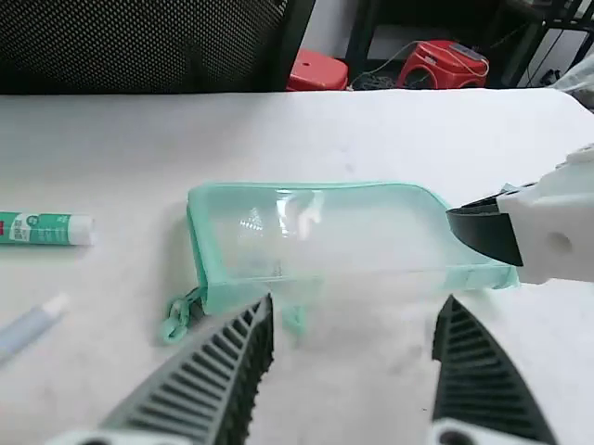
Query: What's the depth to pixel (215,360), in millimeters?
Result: 95
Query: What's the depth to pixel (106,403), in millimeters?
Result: 202
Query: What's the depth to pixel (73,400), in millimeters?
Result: 199
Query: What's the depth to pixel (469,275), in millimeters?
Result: 283
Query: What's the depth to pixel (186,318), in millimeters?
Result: 233
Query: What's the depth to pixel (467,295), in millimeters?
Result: 293
